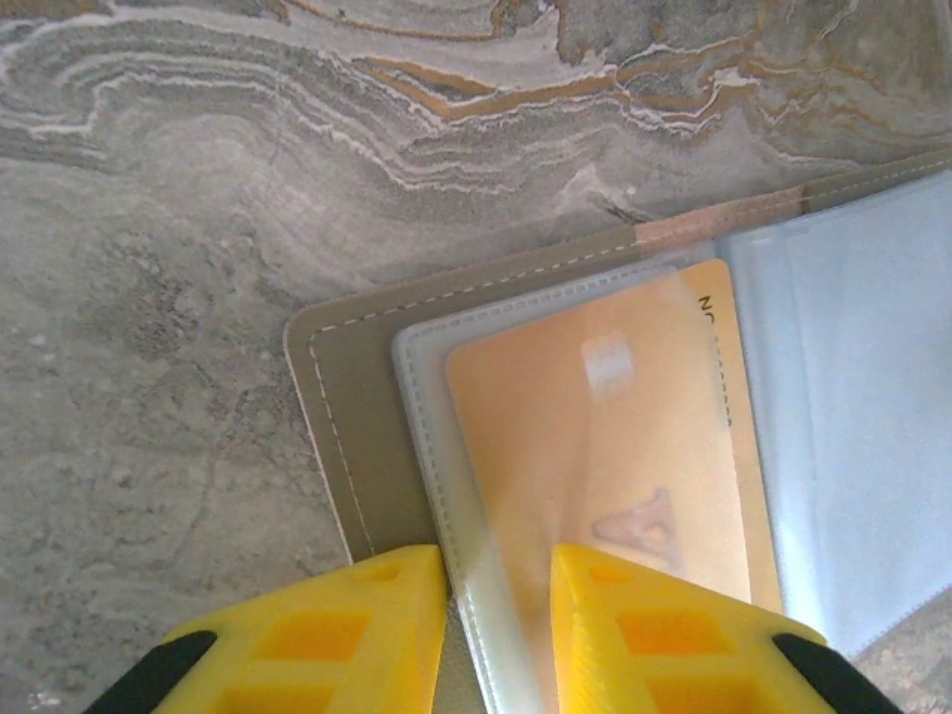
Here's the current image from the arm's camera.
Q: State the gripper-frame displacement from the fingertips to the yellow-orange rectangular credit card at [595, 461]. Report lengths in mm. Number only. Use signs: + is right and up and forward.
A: 18, 13, 14
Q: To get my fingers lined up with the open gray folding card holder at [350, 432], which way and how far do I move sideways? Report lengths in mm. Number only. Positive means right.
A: -21
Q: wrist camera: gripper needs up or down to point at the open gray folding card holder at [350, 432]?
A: up
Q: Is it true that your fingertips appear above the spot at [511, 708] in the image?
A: yes
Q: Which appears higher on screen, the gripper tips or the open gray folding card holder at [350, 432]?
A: the open gray folding card holder at [350, 432]
